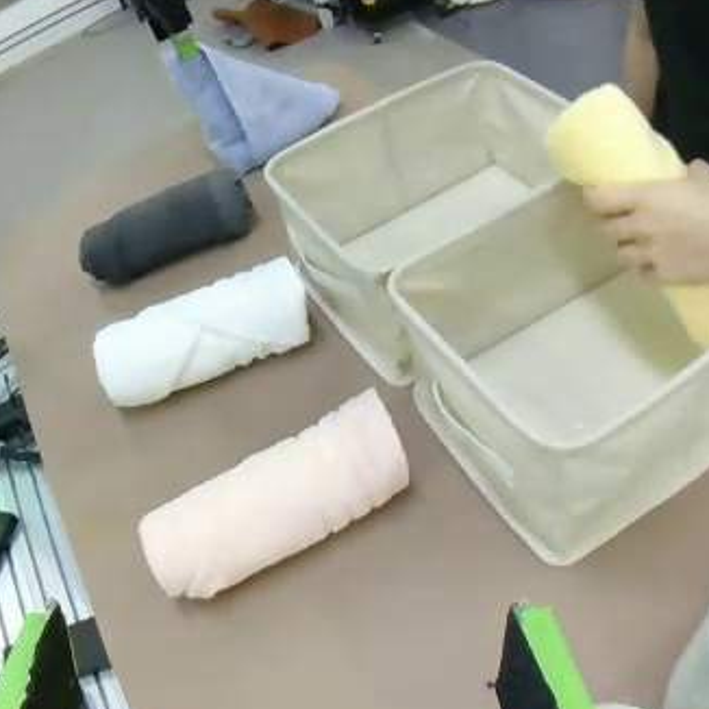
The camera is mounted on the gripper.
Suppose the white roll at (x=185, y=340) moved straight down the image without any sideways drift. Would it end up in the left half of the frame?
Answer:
yes
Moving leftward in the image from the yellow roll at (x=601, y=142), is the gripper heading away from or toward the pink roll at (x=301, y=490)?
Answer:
toward
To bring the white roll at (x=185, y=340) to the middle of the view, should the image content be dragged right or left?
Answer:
right
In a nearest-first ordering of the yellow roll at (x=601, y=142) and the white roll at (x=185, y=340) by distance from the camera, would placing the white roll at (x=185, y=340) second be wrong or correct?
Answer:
correct
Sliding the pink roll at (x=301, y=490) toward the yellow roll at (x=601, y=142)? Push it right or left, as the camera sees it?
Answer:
right
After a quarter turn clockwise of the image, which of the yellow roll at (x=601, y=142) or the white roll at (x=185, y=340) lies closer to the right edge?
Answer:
the yellow roll
